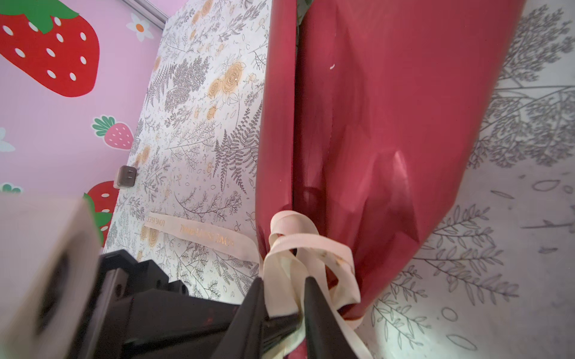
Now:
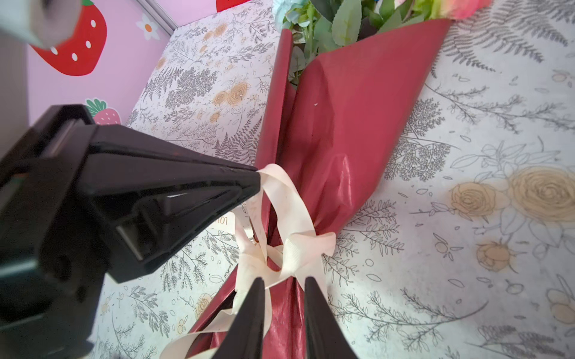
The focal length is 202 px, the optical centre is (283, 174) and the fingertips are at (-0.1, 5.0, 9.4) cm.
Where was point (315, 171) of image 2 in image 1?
[347, 179]
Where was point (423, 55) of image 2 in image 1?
out of view
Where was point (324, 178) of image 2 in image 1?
[363, 192]
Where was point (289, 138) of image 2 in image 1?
[300, 126]
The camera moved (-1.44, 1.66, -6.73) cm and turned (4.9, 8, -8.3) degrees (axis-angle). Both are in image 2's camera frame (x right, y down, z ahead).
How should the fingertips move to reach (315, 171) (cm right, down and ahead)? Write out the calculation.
Match in image 1: (347, 179)
Lens distortion: small
Without the rotation = (347, 179) rotated by (-4.9, -8, 8.3) degrees = (315, 203)
Parallax in y = 203 - 171 = 32 px
Pixels from centre = 203 - 174 = 29 px
Depth = (focal length · move down - pixels from centre · move ahead) / parallax = (202 · 1.66 - 29 · (-6.73)) / 32 = (335.32 - (-195.17)) / 32 = 530.49 / 32 = 16.6 cm
Right of the camera = (x - centre x) · depth / focal length = (315 - 283) · 16.6 / 202 = 2.6 cm
Down from the camera = (y - centre y) · depth / focal length = (171 - 174) · 16.6 / 202 = -0.2 cm
Offset = (right, down, depth) - fingertips = (2.6, -0.2, 16.6) - (-0.1, 5.0, 9.4) = (2.7, -5.2, 7.2) cm
Between the fingers? no
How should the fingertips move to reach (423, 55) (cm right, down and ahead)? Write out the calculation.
Match in image 1: out of view, so can't triangulate
Depth by eye ≈ 18.9 cm
Right of the camera ≈ 13.1 cm
Down from the camera ≈ -10.4 cm
Offset = (right, down, depth) - fingertips = (13.1, -10.4, 18.9) - (-0.1, 5.0, 9.4) = (13.2, -15.4, 9.5) cm
Between the fingers? no
